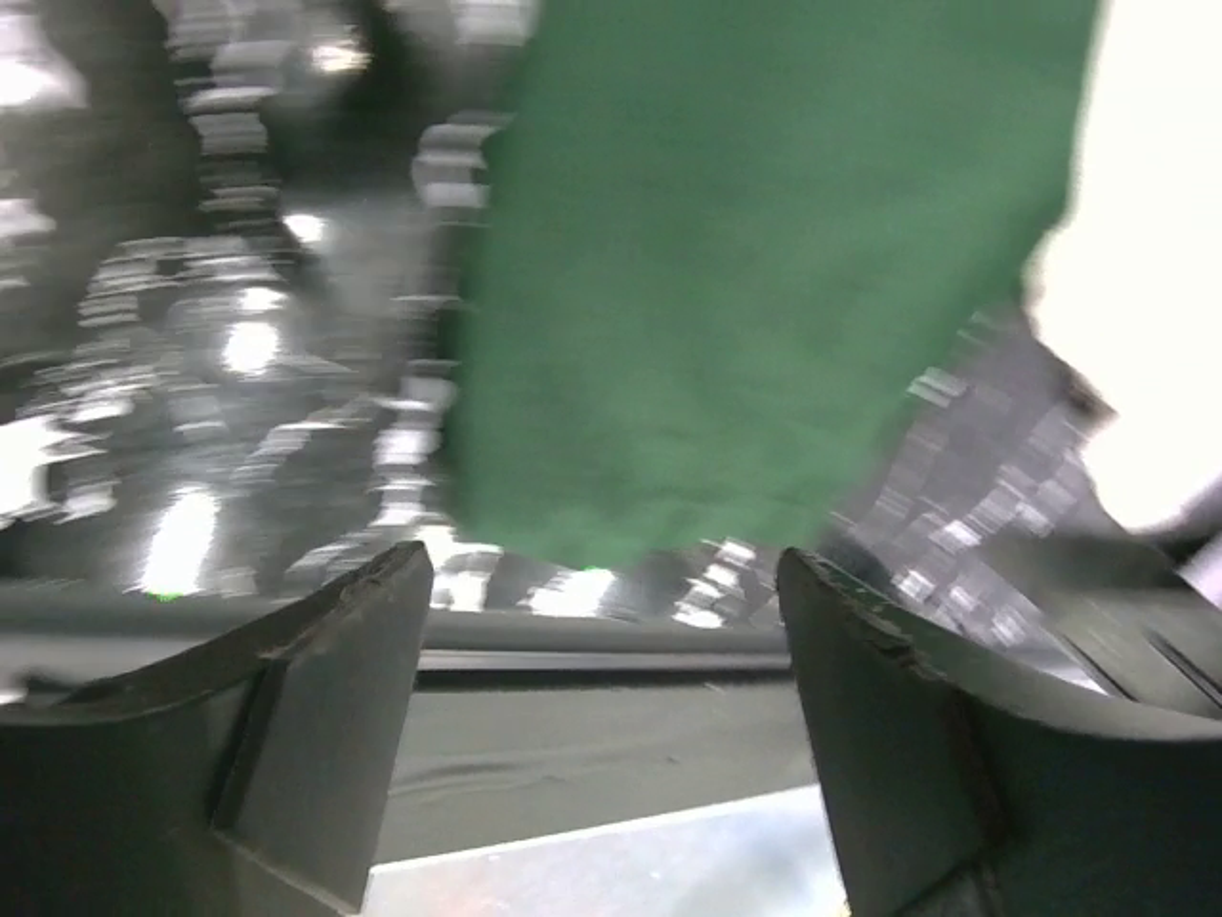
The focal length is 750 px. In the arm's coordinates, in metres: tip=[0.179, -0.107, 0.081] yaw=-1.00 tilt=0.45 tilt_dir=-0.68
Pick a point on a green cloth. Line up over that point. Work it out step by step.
Green cloth: at (760, 201)
Where the gripper would land: (489, 363)
Gap right in the picture ≈ 0.080 m
Gap up in the picture ≈ 0.033 m
Picture right, in the arm's axes = (cos(yaw), sin(yaw)) = (cos(-1.00), sin(-1.00)) = (0.540, -0.841)
Picture up, in the arm's axes = (-sin(yaw), cos(yaw)) = (0.841, 0.540)
Move = gap right · picture right + gap up · picture up = 0.080 · (0.540, -0.841) + 0.033 · (0.841, 0.540) = (0.071, -0.049) m
Goal = tip + move = (0.179, -0.107) + (0.071, -0.049) = (0.250, -0.156) m
Distance to move = √(0.071² + (-0.049)²) = 0.086 m
Lined up already (within 0.02 m)? 0.086 ≥ 0.02, so no
